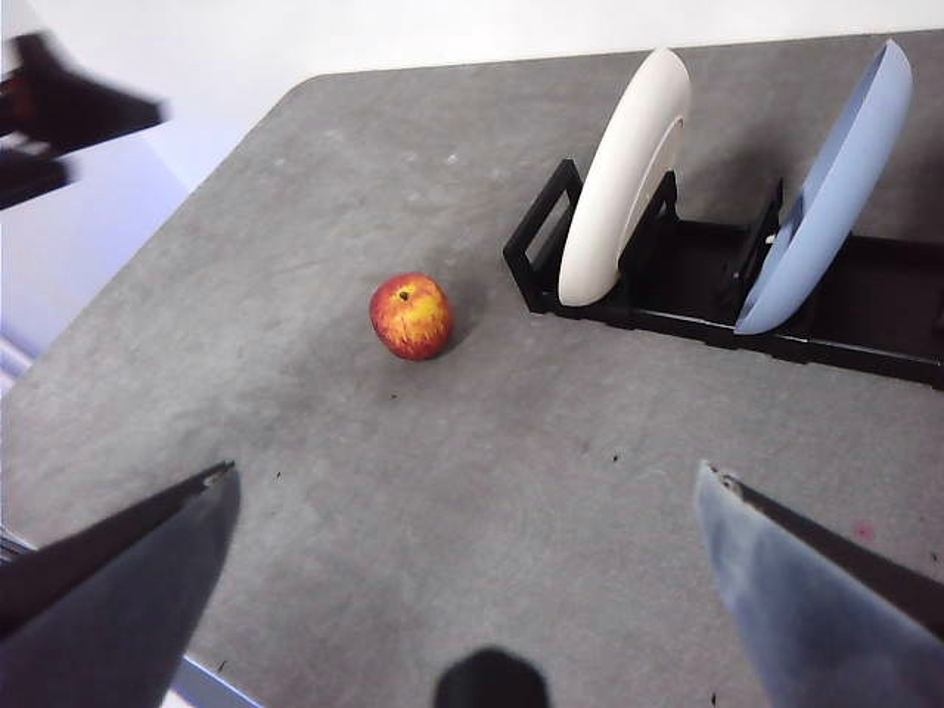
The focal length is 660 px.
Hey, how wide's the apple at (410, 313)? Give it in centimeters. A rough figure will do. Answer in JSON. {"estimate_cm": 8}
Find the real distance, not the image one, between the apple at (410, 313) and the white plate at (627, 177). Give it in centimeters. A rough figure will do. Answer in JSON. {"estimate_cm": 22}
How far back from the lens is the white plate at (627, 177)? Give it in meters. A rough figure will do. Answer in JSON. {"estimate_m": 0.42}
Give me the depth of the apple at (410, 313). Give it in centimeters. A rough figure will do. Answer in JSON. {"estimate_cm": 57}
